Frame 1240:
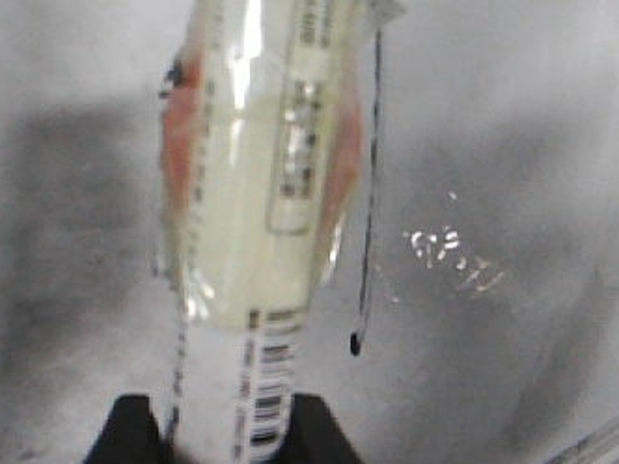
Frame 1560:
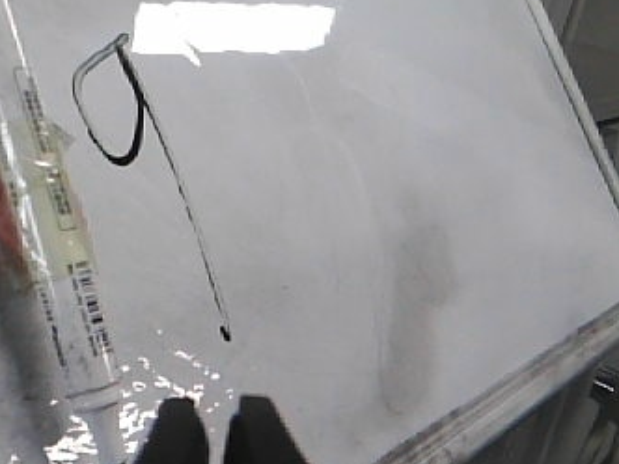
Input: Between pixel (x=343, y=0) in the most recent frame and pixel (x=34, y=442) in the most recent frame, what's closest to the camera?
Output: Pixel (x=34, y=442) in the most recent frame
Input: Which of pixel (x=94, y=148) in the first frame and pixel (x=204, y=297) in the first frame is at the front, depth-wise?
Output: Pixel (x=204, y=297) in the first frame
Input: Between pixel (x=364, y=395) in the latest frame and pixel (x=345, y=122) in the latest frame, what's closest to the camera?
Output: Pixel (x=364, y=395) in the latest frame
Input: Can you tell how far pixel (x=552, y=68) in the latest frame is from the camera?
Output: 65.5 cm
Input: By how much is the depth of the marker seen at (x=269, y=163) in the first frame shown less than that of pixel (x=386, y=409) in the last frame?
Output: 25.7 cm
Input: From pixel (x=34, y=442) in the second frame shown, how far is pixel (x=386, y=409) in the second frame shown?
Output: 16.1 cm
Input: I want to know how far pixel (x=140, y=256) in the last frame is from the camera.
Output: 27.2 cm
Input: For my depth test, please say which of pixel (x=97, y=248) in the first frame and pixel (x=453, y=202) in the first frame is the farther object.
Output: Pixel (x=453, y=202) in the first frame
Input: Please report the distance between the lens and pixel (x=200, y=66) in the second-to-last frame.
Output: 9.4 cm
